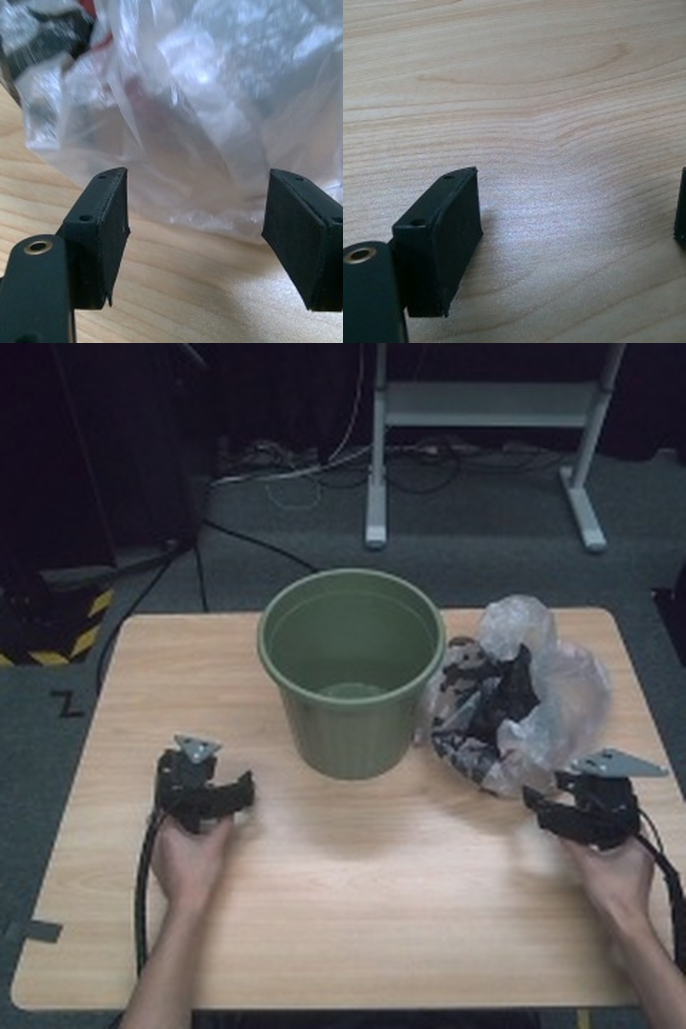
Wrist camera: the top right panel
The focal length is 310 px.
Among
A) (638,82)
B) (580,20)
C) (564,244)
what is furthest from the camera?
(580,20)

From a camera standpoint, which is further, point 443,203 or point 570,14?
point 570,14

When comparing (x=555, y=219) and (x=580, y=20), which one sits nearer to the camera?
(x=555, y=219)

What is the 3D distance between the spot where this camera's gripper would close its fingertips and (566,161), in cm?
1.4

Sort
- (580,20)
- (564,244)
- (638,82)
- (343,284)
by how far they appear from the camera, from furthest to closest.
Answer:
(580,20) → (638,82) → (564,244) → (343,284)

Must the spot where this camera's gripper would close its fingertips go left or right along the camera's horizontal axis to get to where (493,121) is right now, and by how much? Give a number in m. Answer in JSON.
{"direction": "left", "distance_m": 0.030}

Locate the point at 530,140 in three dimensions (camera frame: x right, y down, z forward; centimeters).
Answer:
(0.7, -1.2, 12.5)

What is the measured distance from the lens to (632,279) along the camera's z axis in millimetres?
95

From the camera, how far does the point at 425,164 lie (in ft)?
0.405

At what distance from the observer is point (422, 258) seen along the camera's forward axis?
2.67 inches

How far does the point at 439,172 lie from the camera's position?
4.77 inches

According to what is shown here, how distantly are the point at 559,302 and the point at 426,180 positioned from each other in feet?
0.211

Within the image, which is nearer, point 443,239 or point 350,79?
point 443,239

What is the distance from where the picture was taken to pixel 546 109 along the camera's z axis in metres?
0.132

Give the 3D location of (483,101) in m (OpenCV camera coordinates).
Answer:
(-0.013, -0.030, 0.137)

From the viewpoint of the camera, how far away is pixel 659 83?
0.134m

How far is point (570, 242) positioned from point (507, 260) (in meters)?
0.022

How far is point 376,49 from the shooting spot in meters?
0.158

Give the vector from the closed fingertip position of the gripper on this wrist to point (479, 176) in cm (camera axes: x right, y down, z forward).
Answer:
(-3.5, -0.6, 0.7)

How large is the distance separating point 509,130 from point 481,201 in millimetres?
32

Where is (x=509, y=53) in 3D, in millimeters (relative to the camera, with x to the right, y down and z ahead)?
(-2, -57, 151)

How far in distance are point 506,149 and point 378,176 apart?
4.9 centimetres

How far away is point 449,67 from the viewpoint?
0.149 meters

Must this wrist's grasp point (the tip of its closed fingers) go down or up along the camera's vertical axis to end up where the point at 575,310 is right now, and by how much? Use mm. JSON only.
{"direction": "down", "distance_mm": 35}

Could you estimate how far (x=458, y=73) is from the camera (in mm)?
146

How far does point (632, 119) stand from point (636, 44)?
0.047 meters

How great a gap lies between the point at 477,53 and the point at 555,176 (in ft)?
0.250
